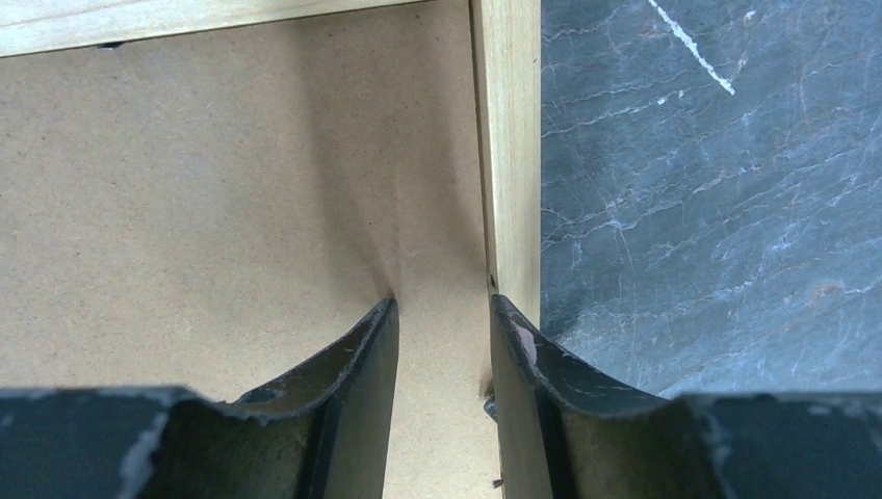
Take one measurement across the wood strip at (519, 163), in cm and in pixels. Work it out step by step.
True size: about 1.8 cm
Edges: (481, 163), (540, 163)
Size in pixels = 540 - 481 = 59 px
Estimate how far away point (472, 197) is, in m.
0.140
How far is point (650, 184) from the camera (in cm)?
16.2
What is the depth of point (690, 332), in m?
0.211
